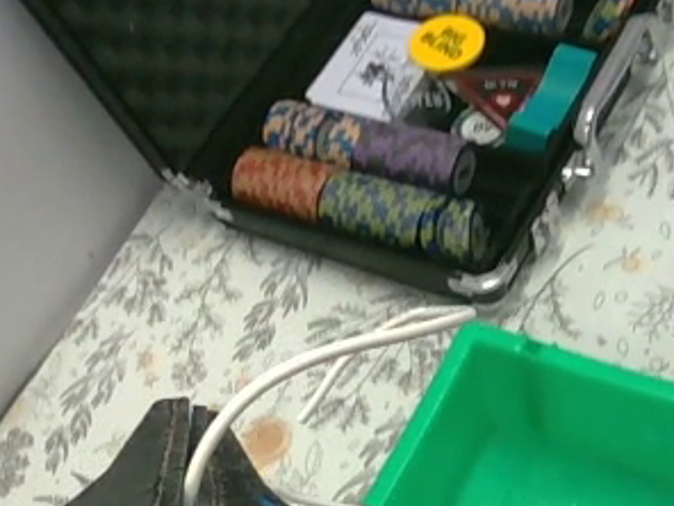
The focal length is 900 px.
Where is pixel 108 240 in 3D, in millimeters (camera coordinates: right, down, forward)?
(-164, -9, 628)

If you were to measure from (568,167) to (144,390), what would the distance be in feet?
0.930

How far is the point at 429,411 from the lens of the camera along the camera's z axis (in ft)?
1.332

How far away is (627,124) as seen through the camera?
587mm

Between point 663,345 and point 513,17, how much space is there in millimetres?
249

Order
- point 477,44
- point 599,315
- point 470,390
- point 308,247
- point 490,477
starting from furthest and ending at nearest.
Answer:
point 477,44
point 308,247
point 599,315
point 490,477
point 470,390

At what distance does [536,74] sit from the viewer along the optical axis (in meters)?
0.602

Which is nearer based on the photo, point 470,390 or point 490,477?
point 470,390

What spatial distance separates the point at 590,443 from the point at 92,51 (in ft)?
1.157

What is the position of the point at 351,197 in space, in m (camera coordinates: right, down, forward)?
(0.007, -0.033, 0.545)

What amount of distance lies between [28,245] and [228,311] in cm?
13.7

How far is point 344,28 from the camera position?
2.190 ft

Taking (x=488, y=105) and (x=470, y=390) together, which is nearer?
(x=470, y=390)

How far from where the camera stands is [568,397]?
0.424 m

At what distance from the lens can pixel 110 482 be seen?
10.1 cm

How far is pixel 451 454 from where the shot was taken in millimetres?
438

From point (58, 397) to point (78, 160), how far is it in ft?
0.520

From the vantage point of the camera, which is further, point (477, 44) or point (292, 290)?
point (477, 44)

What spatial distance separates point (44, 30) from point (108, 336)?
0.657ft

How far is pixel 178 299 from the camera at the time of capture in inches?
23.20

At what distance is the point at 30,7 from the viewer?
500mm

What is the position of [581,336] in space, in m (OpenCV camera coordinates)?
(0.130, 0.046, 0.504)

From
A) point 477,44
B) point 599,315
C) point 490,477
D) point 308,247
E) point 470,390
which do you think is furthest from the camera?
point 477,44
